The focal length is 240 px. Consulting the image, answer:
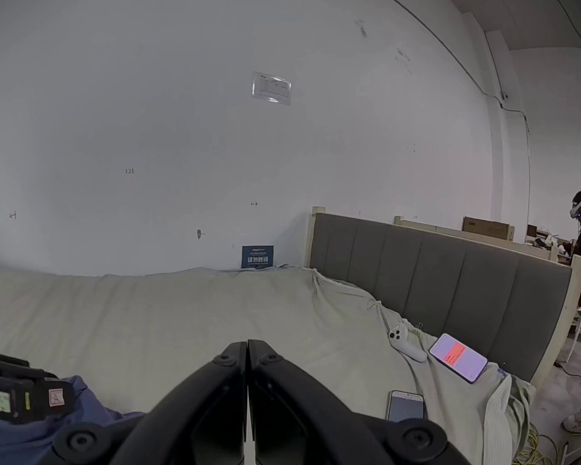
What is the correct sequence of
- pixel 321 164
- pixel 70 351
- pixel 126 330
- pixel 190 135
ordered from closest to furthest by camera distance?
pixel 70 351 < pixel 126 330 < pixel 190 135 < pixel 321 164

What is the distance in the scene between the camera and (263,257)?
4.067 feet

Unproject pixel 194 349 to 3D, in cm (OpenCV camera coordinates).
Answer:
(-21.3, 26.9, 46.8)

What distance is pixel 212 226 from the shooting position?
108.4cm

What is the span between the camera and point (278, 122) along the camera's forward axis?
1.170 metres

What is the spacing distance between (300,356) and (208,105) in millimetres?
1094

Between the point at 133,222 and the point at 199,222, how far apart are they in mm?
311

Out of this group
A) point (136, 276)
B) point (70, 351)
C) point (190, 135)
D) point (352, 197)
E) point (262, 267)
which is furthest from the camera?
point (352, 197)

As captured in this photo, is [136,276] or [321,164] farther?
[321,164]

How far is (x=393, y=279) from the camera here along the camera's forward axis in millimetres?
765

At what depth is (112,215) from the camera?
32.95 inches

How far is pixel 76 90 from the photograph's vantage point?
63.7cm

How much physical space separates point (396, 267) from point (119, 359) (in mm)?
837

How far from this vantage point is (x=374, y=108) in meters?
1.502

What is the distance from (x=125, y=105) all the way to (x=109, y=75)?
0.191 meters

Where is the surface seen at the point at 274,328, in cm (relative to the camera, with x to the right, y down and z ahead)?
(-3.7, 26.2, 61.5)

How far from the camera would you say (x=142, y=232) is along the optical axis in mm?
916

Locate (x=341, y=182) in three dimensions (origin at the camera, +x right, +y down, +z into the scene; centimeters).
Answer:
(31.5, -30.2, 142.6)

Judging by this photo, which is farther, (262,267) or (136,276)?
(262,267)

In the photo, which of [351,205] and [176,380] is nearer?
[176,380]

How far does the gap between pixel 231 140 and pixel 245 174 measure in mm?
183

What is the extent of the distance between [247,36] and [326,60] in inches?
20.69

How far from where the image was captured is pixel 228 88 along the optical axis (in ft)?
3.321
